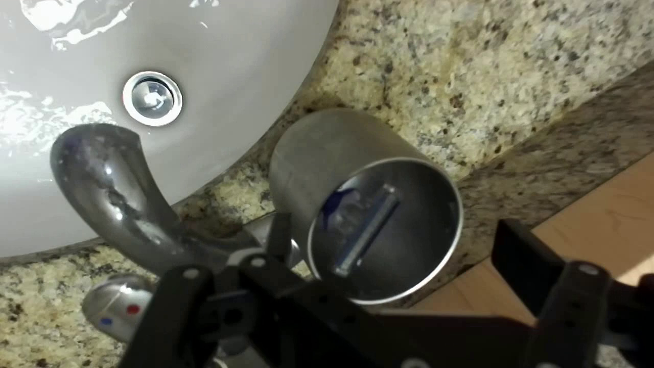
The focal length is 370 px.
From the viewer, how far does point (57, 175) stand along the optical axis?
0.552ft

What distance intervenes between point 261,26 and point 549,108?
0.264 m

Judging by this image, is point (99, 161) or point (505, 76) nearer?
point (99, 161)

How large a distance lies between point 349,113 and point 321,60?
0.056 metres

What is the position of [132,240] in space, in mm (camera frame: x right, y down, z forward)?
(-91, 26, 176)

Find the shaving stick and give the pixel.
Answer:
(366, 233)

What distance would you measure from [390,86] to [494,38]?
0.089 meters

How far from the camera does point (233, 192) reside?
26.5 centimetres

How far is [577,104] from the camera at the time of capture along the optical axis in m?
0.330

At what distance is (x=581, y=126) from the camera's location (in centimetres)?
31.0

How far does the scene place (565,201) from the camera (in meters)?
0.257

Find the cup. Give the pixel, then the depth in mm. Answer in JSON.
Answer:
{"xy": [327, 148], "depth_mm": 187}

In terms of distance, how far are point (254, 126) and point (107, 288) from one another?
10.74 inches

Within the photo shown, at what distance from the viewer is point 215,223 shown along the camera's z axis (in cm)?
27.0

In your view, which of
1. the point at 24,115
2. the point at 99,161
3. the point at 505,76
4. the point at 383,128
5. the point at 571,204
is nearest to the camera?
the point at 99,161

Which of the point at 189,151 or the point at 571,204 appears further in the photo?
the point at 189,151

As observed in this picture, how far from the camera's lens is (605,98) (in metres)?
0.324

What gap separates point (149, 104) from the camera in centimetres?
36.9

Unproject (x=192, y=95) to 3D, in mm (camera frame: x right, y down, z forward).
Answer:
(-135, -91, 379)
